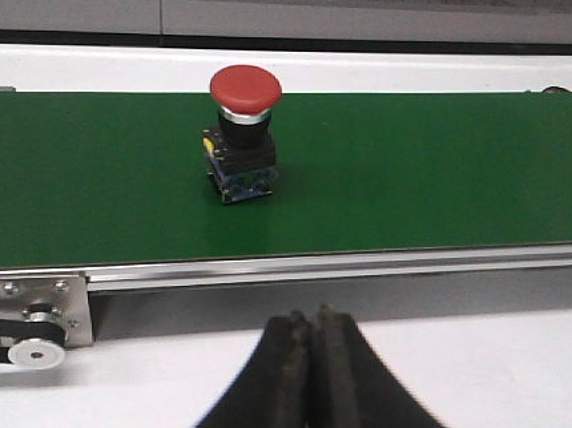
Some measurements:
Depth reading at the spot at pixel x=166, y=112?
The camera's distance to the spot at pixel x=166, y=112 comes out to 439mm.

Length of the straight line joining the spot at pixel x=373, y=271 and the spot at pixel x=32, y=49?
The segment joining the spot at pixel x=373, y=271 and the spot at pixel x=32, y=49 has a length of 383mm.

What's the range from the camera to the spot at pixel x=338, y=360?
The z-distance from the camera to the spot at pixel x=338, y=360 is 100mm.

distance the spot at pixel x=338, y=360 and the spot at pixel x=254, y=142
The spot at pixel x=254, y=142 lies at a distance from the spot at pixel x=338, y=360 of about 271mm.

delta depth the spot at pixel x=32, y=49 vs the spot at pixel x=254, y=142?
From the camera, the spot at pixel x=32, y=49 is more distant than the spot at pixel x=254, y=142 by 219mm.

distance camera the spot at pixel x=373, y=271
The picture puts the spot at pixel x=373, y=271 at a depth of 380mm.

